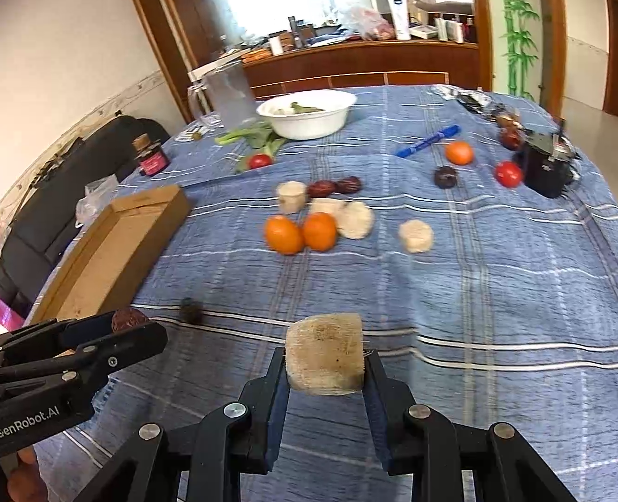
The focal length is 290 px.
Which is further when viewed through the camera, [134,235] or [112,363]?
[134,235]

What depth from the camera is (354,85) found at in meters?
0.865

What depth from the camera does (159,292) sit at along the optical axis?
0.275m

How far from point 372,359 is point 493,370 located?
0.110 m

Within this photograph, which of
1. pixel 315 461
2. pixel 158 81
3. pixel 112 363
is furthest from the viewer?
pixel 158 81

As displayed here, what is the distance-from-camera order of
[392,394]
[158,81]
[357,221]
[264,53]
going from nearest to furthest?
[392,394] → [357,221] → [264,53] → [158,81]

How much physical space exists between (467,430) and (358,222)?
198mm

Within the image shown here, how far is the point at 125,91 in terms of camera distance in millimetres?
1226

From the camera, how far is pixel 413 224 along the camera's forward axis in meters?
0.229

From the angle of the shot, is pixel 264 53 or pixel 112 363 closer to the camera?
pixel 112 363

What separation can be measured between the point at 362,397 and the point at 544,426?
0.124 m

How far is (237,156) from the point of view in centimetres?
44.3

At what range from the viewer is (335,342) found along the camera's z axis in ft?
0.323

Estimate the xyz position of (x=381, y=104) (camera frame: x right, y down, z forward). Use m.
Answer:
(0.129, -0.276, 0.469)

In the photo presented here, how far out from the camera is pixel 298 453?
0.465ft

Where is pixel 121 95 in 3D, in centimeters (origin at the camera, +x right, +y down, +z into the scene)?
(-108.3, -93.3, 121.3)

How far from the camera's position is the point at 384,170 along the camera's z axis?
303 mm

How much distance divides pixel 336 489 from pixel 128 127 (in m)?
1.589

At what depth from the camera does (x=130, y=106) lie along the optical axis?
4.190 ft

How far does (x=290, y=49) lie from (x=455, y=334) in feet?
3.868

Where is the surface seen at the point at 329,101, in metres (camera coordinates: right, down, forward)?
(0.032, -0.255, 0.440)

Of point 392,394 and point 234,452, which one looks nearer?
point 234,452

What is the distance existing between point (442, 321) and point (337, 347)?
0.117 metres
